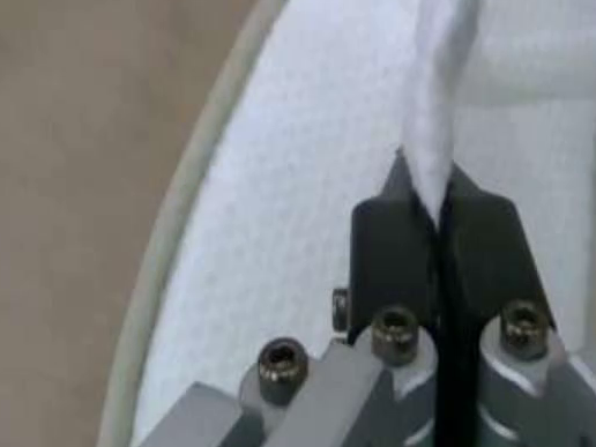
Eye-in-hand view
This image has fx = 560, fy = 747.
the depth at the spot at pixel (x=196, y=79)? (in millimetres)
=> About 446 mm.
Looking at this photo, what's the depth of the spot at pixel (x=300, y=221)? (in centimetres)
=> About 16.7 cm.
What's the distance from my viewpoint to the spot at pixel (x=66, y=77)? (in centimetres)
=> About 52.8 cm.
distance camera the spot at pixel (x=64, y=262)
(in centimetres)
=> About 43.1 cm.
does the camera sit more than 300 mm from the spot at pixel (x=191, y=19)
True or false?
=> True.
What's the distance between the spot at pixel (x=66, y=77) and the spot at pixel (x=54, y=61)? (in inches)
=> About 1.2 in.
